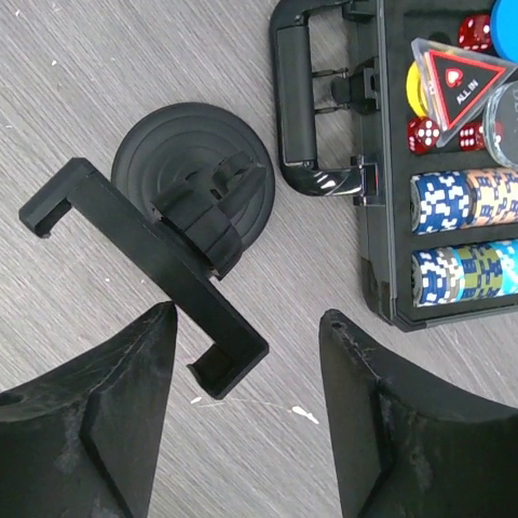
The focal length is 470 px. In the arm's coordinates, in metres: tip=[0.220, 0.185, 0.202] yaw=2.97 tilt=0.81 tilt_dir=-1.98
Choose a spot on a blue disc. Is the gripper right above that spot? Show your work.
Blue disc: at (508, 32)
Going straight down, the gripper lands at: (245, 313)
Error right in the image ≈ 0.204 m
Error up in the image ≈ 0.151 m
Image right, in the arm's axes = (cos(yaw), sin(yaw)) = (cos(2.97), sin(2.97)) = (-0.985, 0.171)
Image up, in the arm's axes = (-sin(yaw), cos(yaw)) = (-0.171, -0.985)
Move = error right * image right + error up * image up = 0.204 * (-0.985, 0.171) + 0.151 * (-0.171, -0.985) = (-0.227, -0.114) m
Goal = tip + move = (0.220, 0.185) + (-0.227, -0.114) = (-0.007, 0.071) m
Distance to move = sqrt((-0.227)^2 + (-0.114)^2) = 0.254 m
Lined up (within 0.02 m)? 0.254 >= 0.02, so no
